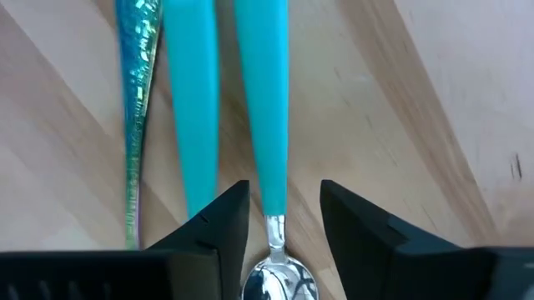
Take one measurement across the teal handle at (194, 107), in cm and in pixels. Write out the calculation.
Actual size ≈ 1.7 cm
Opposite edges: (173, 108), (217, 106)
Size in the image = √((217 − 173)² + (108 − 106)²) = 44 px
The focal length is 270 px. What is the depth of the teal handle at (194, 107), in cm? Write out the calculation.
Depth = focal length × actual size ÷ size in the image = 270 × 1.7 ÷ 44 = 10.4 cm
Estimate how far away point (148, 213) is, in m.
0.134
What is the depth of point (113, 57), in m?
0.114
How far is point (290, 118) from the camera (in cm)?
11.9
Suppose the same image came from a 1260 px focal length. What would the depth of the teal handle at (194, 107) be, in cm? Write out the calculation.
Depth = focal length × actual size ÷ size in the image = 1260 × 1.7 ÷ 44 = 48.7 cm
